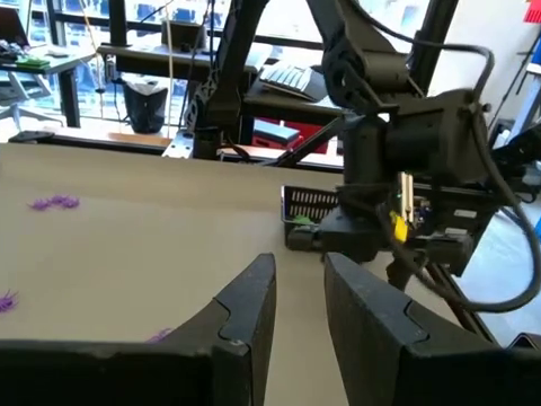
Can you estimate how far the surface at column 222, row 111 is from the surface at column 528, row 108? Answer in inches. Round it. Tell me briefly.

approx 92 inches

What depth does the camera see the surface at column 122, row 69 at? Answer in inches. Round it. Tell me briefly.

The depth is 41 inches.

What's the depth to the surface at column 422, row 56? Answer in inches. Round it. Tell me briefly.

Estimated at 24 inches.

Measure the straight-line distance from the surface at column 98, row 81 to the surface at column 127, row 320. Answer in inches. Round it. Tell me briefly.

About 107 inches.

